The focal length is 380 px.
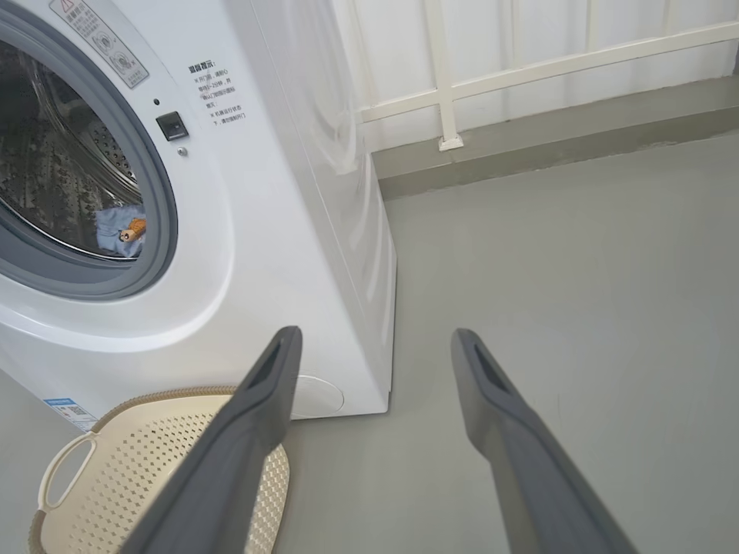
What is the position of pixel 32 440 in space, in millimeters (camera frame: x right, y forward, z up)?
(-671, 712, -326)

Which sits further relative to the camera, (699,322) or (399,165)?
(399,165)

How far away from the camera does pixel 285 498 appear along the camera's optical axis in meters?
0.47

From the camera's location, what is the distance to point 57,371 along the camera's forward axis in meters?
0.53

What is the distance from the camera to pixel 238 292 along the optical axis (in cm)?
40.8

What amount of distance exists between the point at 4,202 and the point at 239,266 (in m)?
0.35

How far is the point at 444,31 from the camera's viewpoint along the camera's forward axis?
0.91 meters

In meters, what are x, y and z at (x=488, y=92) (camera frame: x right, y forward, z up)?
(0.334, 1.051, 0.518)

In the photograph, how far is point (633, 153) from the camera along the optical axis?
961 millimetres

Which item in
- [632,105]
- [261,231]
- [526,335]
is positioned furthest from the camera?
[632,105]

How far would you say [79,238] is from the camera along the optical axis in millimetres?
510

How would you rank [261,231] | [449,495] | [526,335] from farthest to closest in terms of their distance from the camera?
[526,335], [449,495], [261,231]

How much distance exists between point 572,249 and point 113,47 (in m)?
0.75

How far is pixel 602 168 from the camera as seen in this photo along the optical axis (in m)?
0.94

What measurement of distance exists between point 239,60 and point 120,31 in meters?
0.10

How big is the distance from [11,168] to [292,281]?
1.500 ft

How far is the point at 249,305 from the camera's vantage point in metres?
0.42

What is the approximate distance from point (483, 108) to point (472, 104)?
1.44 inches

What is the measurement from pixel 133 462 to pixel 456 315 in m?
0.56

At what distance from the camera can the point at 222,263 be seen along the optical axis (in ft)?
1.31

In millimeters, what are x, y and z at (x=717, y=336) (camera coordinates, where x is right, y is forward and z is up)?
(467, 495, -80)

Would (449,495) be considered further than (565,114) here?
No

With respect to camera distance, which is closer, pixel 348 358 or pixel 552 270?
pixel 348 358
